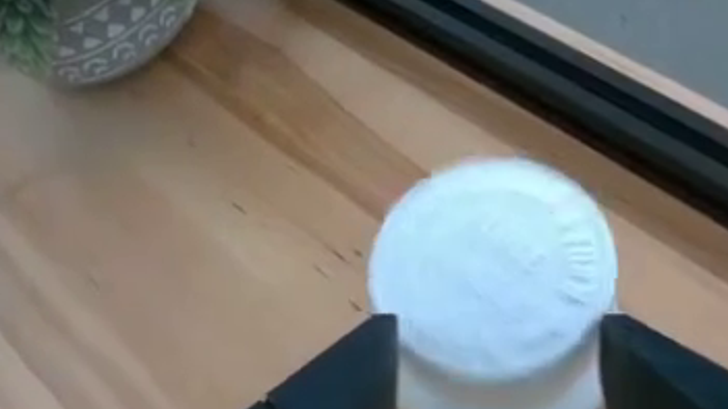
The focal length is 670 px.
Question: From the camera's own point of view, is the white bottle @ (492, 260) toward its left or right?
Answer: right

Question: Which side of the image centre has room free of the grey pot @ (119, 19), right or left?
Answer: right

